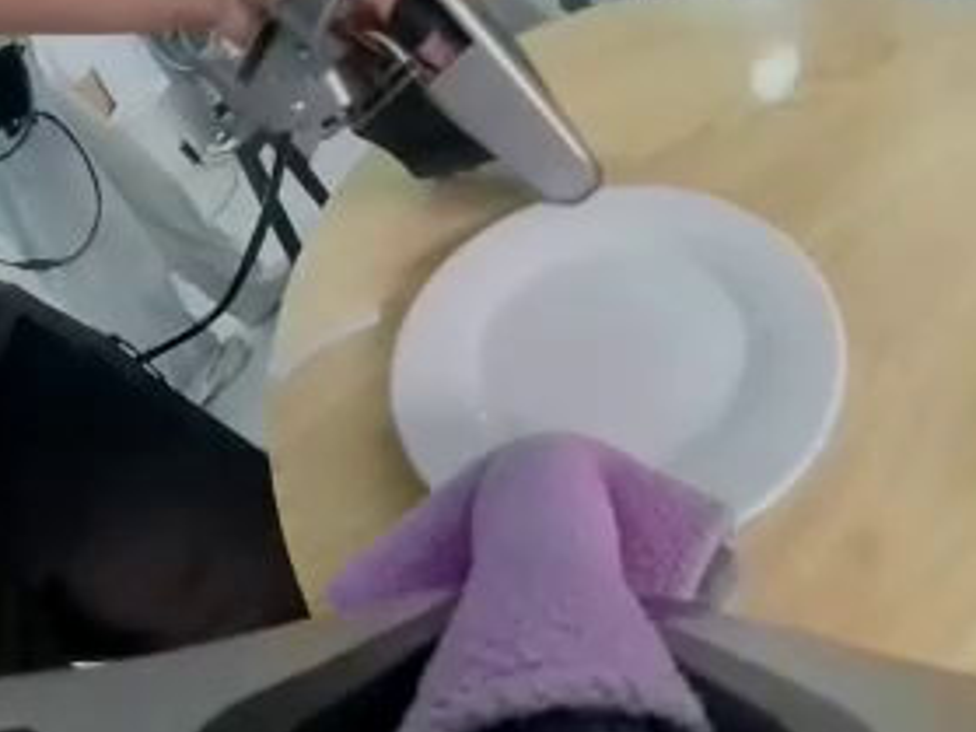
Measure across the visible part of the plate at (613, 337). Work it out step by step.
Real size ≈ 15.6 cm
Opposite edges: (402, 320), (844, 371)
Apparent size = √((844 - 402)² + (371 - 320)²) = 445 px
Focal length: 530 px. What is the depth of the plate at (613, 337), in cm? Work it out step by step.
Distance from the camera = focal length · real size / apparent size = 530 · 15.6 / 445 = 18.6 cm
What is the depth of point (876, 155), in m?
0.221
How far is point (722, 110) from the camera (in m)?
0.269
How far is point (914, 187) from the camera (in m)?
0.203
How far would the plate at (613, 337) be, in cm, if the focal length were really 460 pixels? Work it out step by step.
Distance from the camera = focal length · real size / apparent size = 460 · 15.6 / 445 = 16.1 cm
